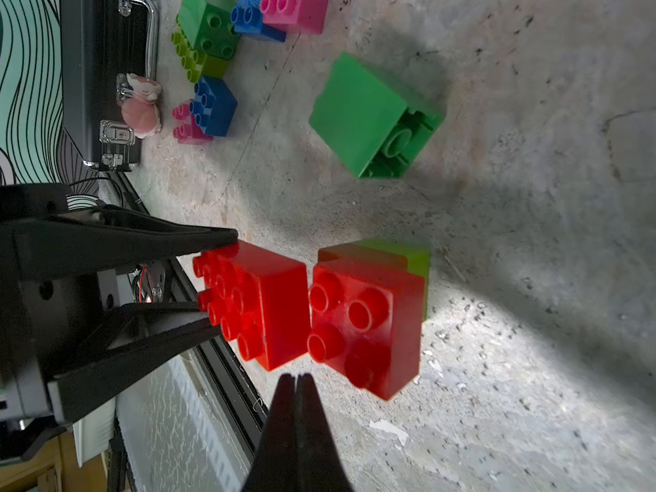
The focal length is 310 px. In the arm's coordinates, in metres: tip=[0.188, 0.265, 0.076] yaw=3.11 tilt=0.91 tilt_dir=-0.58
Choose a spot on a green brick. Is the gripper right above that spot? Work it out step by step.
Green brick: at (373, 120)
Going straight down, the gripper lands at: (408, 327)
Error right in the picture ≈ 0.003 m
Error up in the picture ≈ 0.083 m
Picture right, in the arm's axes = (cos(yaw), sin(yaw)) = (cos(3.11), sin(3.11)) = (-1.000, 0.032)
Picture up, in the arm's axes = (-sin(yaw), cos(yaw)) = (-0.032, -1.000)
Move = error right * picture right + error up * picture up = 0.003 * (-1.000, 0.032) + 0.083 * (-0.032, -1.000) = (-0.006, -0.083) m
Goal = tip + move = (0.188, 0.265) + (-0.006, -0.083) = (0.182, 0.182) m
Distance to move = sqrt((-0.006)^2 + (-0.083)^2) = 0.083 m
Lined up (within 0.02 m)? 0.083 >= 0.02, so no
